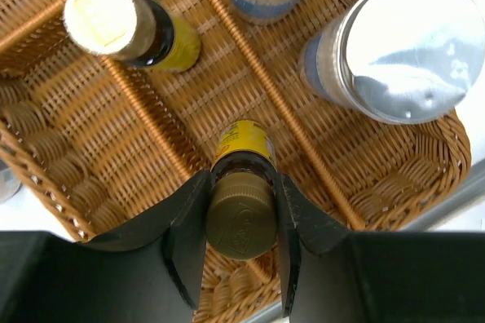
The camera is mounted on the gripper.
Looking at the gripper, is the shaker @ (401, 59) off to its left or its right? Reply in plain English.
The answer is right.
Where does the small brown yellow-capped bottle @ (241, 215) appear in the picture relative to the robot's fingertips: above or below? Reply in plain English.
In the picture, the small brown yellow-capped bottle @ (241, 215) is below the robot's fingertips.
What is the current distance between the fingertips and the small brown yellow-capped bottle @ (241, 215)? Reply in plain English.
Roughly 1in.
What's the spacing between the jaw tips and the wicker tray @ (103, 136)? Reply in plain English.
Approximately 7in.
